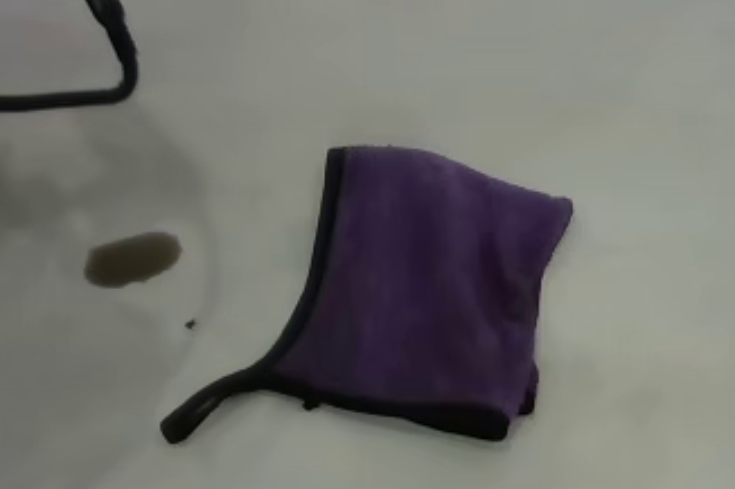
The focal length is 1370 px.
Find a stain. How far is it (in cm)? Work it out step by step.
Position in the image: (129, 260)
Opposite edges: (83, 273), (181, 246)
Size in the image = √((181 − 83)² + (273 − 246)²) = 102 px
True size ≈ 4.3 cm
Depth = focal length × true size / size in the image = 1370 × 4.3 / 102 = 57.8 cm
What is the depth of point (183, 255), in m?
0.594
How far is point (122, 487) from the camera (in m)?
0.537
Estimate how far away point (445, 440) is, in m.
0.541
